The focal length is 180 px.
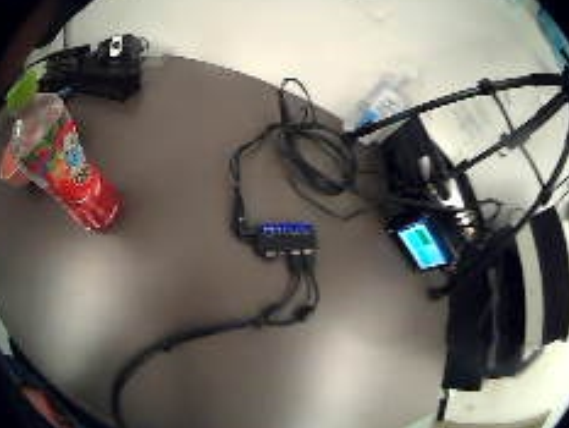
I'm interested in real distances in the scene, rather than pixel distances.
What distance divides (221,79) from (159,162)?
0.910 feet

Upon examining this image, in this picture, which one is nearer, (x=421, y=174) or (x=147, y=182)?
(x=147, y=182)

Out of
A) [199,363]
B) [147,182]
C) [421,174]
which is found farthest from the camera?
[421,174]

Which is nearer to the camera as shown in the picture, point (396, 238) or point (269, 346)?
point (269, 346)

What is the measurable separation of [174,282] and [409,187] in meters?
0.447

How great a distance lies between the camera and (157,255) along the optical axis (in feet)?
0.644

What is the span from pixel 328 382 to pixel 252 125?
0.453 metres

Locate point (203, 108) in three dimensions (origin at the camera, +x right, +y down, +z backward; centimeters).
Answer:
(-15.9, -21.0, -32.0)

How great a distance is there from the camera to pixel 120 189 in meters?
0.212

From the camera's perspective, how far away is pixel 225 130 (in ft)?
1.026

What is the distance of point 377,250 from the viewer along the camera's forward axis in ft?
1.058

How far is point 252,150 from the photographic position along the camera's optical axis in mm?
315

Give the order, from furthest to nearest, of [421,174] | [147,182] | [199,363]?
[421,174] → [147,182] → [199,363]

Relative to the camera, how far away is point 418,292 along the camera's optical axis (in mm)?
320

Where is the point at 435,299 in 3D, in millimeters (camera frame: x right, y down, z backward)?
(369, 202, -334)

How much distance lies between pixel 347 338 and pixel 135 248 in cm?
32.5

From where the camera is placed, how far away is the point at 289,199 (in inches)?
11.79

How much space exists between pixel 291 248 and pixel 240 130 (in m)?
0.234

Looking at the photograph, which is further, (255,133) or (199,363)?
(255,133)

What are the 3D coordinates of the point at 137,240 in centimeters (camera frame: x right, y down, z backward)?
(-18.7, 3.1, -19.4)

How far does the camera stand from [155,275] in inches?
7.30

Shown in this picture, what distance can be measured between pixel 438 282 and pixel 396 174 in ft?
0.953

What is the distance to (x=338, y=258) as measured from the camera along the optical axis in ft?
0.942
